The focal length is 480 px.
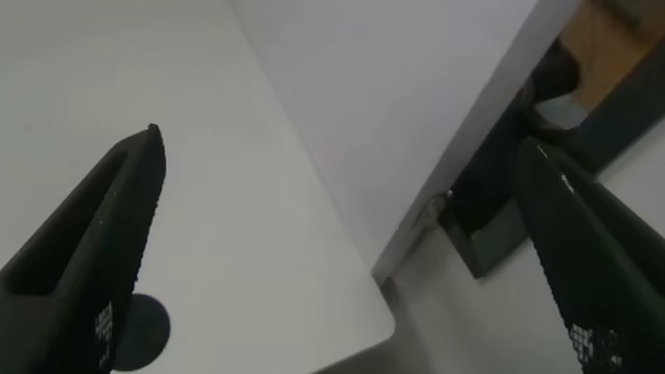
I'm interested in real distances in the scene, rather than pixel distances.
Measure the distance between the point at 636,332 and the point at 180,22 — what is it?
0.558 metres

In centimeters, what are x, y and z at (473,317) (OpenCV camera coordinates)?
(10.6, 9.9, 37.4)

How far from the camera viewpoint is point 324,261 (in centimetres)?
42.1

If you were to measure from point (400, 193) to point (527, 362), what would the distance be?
0.142 meters

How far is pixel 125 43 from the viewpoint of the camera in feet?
1.676

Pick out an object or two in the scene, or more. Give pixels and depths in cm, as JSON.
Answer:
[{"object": "wall panel", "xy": [424, 33], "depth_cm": 28.3}]

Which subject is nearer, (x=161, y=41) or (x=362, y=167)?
(x=362, y=167)

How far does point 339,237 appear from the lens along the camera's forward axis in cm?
43.6

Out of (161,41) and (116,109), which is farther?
(161,41)

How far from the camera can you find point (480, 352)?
374 mm

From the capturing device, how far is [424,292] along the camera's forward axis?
16.44 inches

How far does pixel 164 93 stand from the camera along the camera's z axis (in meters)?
0.483

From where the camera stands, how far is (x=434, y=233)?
388 mm

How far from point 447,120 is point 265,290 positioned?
0.683ft

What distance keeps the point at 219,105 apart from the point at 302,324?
9.40 inches

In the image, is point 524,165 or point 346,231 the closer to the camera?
point 524,165

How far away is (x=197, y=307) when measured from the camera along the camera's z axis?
37.9 centimetres

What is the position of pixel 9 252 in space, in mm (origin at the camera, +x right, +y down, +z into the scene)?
(-262, 53, 371)
